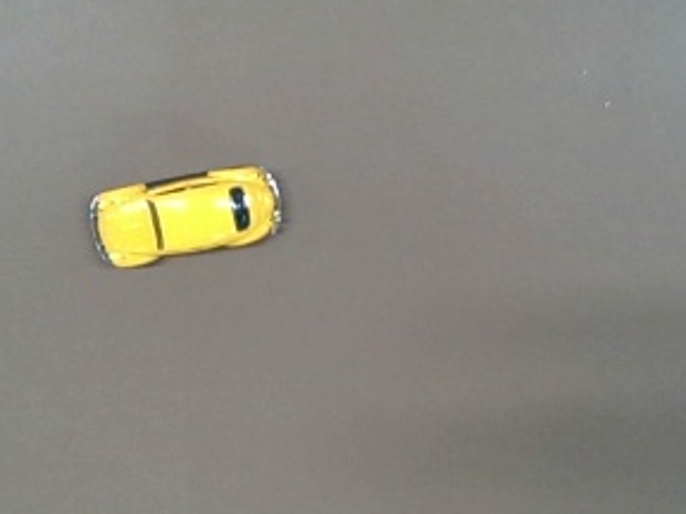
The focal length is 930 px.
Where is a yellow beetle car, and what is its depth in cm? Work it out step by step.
Location: (156, 222)
Endpoints: (94, 233), (279, 197)
Span in the image = √((279 − 94)² + (233 − 197)²) = 188 px
Physical span ≈ 11.1 cm
Depth = focal length × physical span ÷ span in the image = 930 × 11.1 ÷ 188 = 54.9 cm
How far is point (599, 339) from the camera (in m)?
0.576
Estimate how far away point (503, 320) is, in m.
0.575
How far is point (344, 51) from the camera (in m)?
0.552
